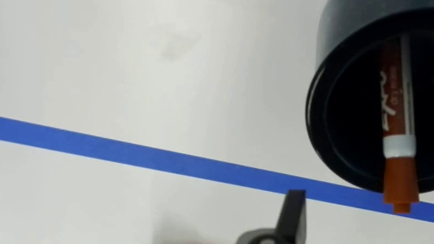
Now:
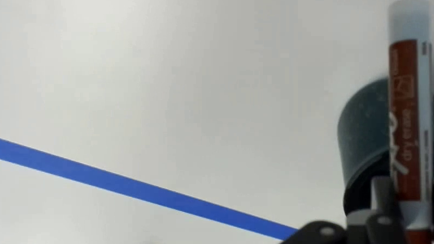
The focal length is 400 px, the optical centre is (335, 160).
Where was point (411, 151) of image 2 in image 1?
moved
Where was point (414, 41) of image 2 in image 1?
moved
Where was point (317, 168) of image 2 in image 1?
hidden
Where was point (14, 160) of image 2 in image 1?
out of view
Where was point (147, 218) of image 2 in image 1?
[153, 189]
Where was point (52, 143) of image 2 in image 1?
[16, 105]
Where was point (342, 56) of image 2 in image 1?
out of view
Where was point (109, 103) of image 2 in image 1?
[53, 40]
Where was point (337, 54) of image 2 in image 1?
out of view
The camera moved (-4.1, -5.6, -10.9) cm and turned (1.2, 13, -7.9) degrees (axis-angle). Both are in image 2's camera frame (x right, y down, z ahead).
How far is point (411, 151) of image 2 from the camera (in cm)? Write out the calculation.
In image 1: it moved, so can't triangulate
Estimated depth ≈ 15.6 cm
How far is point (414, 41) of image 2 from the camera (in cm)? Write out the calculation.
In image 1: it moved, so can't triangulate
Estimated depth ≈ 15.3 cm
